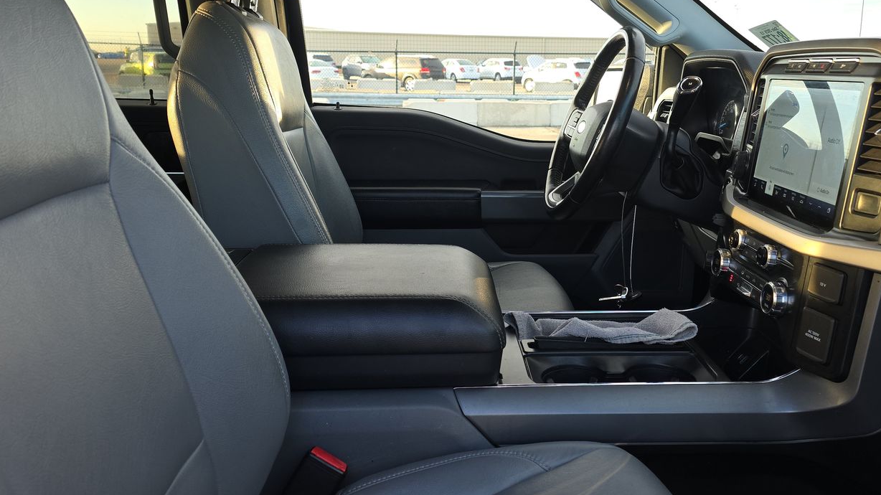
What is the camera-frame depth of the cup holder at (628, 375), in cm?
101.5
